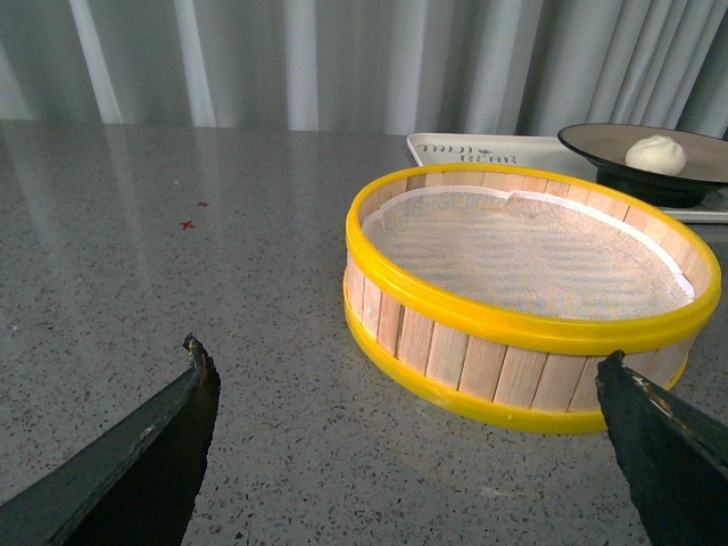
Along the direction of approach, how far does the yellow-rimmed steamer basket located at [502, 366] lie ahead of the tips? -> 84mm forward.
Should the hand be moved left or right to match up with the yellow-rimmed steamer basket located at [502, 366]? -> Right, no doubt.
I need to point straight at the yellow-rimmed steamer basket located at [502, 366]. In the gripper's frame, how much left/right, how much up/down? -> You'd move 55mm right and 70mm down.
